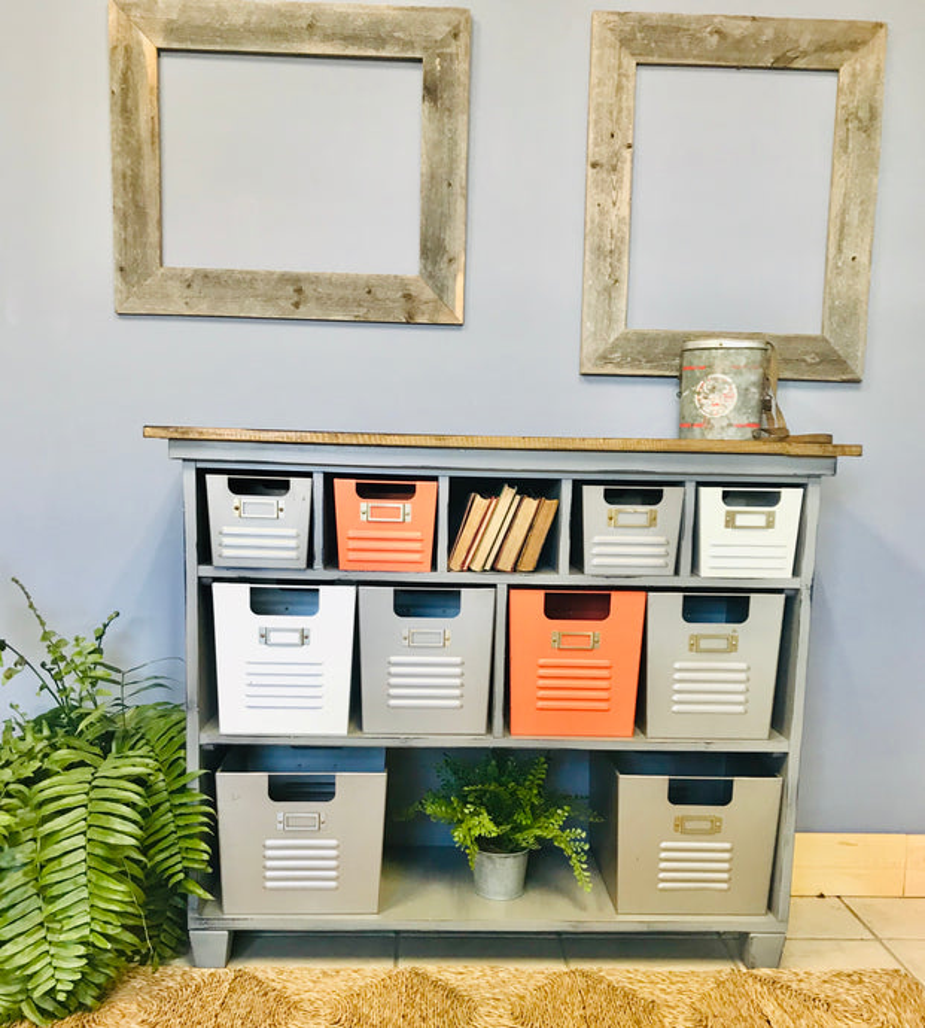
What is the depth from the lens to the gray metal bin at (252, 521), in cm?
160.4
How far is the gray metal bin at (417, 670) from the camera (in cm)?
165.1
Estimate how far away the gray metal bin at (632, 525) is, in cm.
164.8
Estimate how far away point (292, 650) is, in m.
1.63
